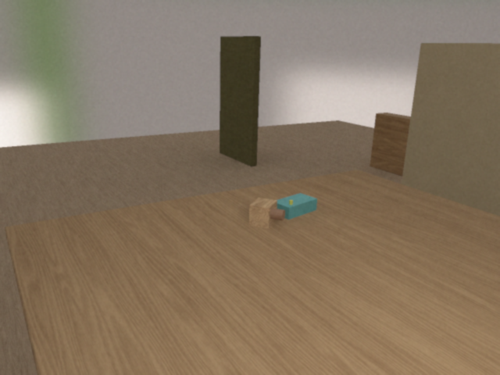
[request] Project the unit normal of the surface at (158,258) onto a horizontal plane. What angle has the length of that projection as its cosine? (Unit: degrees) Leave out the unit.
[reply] 90
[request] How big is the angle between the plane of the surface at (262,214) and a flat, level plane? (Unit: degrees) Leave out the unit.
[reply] 90
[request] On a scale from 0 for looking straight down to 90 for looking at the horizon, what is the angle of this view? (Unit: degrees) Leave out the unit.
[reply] 72
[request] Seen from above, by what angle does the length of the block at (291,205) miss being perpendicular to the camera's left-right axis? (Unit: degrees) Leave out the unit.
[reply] 47
